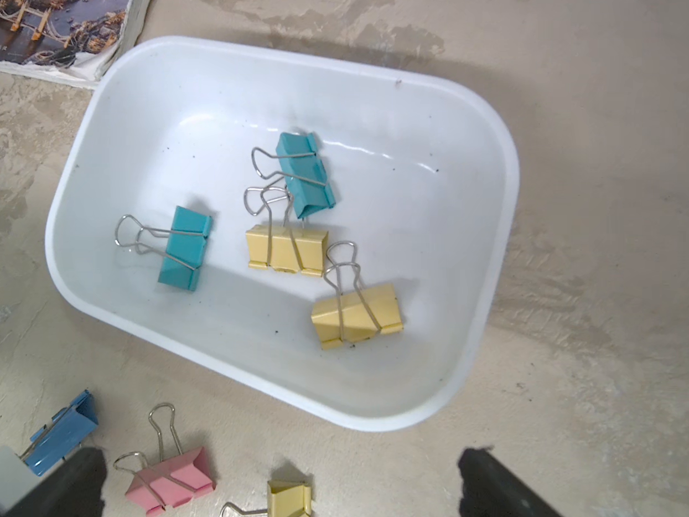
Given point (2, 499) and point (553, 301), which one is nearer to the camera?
point (2, 499)

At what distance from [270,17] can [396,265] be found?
208 mm

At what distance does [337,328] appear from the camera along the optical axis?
23.2cm

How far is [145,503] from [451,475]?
193 mm

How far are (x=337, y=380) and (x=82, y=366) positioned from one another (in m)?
0.195

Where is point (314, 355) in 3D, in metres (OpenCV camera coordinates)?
(-0.021, 0.059, 0.241)

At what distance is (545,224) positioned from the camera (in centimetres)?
24.9

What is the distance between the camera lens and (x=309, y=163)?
0.836 feet

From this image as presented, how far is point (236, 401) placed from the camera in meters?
0.244

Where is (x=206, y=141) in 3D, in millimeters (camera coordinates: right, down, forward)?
(-107, -84, 274)

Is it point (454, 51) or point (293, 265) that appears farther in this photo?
point (454, 51)

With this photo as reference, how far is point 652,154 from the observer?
0.827 feet

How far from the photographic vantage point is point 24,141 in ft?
0.966

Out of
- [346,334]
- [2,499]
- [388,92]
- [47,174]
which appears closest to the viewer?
[2,499]

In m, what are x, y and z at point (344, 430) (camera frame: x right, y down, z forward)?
(-0.001, 0.101, 0.236)

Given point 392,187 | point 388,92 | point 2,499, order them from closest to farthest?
point 2,499 → point 388,92 → point 392,187

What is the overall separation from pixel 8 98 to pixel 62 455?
0.997 feet

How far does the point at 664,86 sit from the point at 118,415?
40.6 centimetres

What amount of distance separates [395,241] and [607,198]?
0.401ft

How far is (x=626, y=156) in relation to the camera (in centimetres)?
25.3

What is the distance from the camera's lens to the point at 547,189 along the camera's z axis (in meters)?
0.253

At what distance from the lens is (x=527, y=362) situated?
0.236 metres

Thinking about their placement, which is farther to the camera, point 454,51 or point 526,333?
point 454,51
